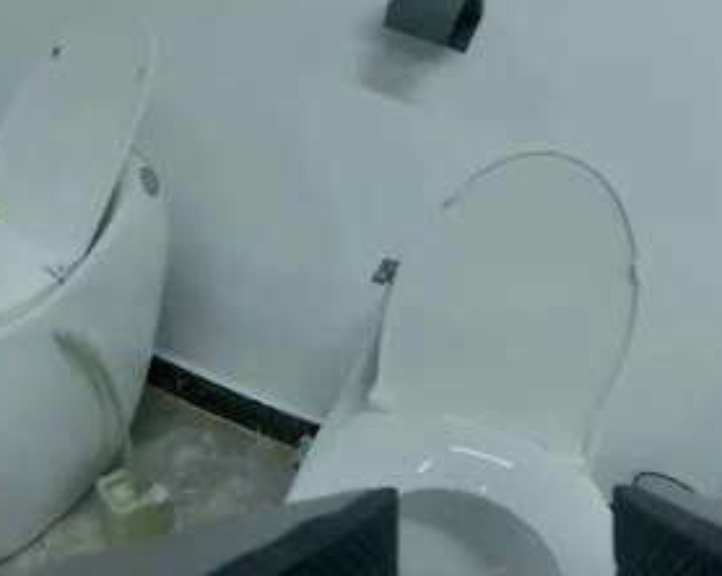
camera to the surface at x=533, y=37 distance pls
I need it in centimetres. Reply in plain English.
The surface at x=533, y=37 sits about 67.9 centimeters away.
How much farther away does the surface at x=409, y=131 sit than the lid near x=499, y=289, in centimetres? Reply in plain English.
Around 27.4 centimeters, I think.
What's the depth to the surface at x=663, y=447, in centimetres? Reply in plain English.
About 74.8 centimeters.
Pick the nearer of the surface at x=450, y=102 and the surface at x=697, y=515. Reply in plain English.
The closer one is the surface at x=697, y=515.
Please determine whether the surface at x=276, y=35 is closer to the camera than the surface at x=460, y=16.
Nope.
